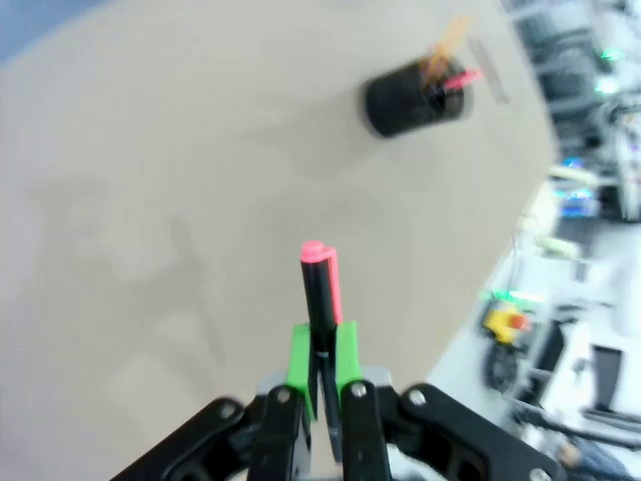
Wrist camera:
Input: In this picture, how far from the camera is the holder seen at (405, 98)?
Output: 0.356 m
Input: In this picture, how far from the camera is the surface at (552, 113)?
Output: 2.075 m
Input: In this picture, how far from the camera is the surface at (111, 419)?
Output: 0.266 m
Input: In this picture, how far from the camera is the surface at (274, 76)?
Output: 0.344 m
Input: In this picture, how far from the camera is the surface at (570, 391)?
Output: 0.998 m
Input: In this picture, how far from the camera is the surface at (580, 401)?
Output: 1.095 m
Input: Which of the surface at (254, 387) or the surface at (409, 324) is the shorter distance from the camera?
Output: the surface at (254, 387)
